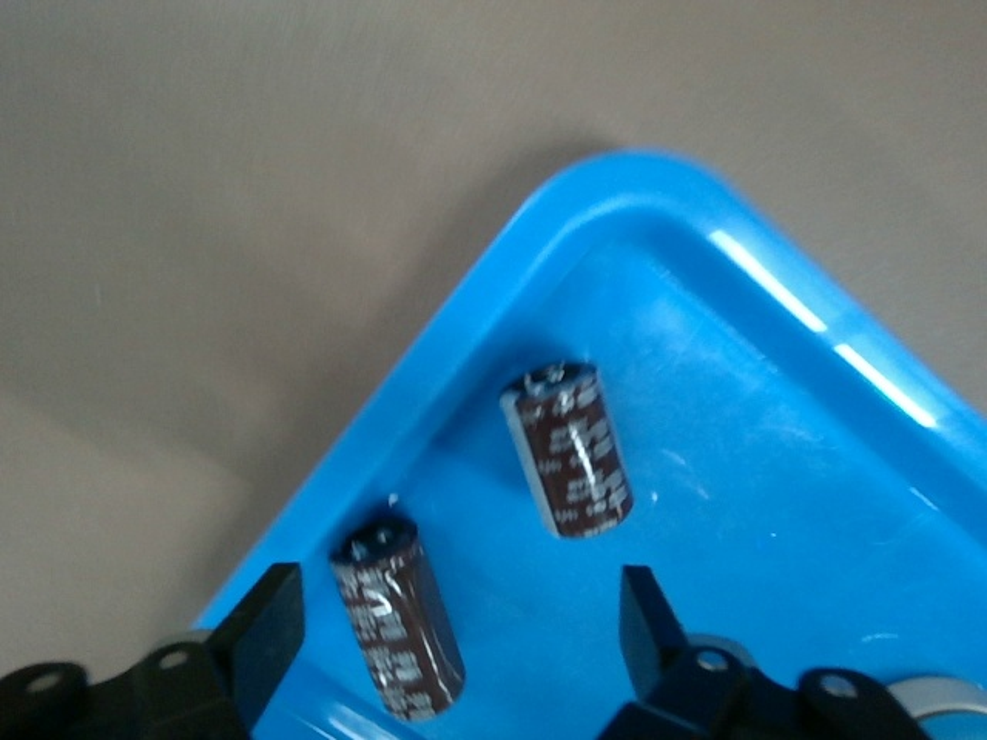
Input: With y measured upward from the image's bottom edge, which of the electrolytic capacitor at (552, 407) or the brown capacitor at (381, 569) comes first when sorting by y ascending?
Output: the brown capacitor
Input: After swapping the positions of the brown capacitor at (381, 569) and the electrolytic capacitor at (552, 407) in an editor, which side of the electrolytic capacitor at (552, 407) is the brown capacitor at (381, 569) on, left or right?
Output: right
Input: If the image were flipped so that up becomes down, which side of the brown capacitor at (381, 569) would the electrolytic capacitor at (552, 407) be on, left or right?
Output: right
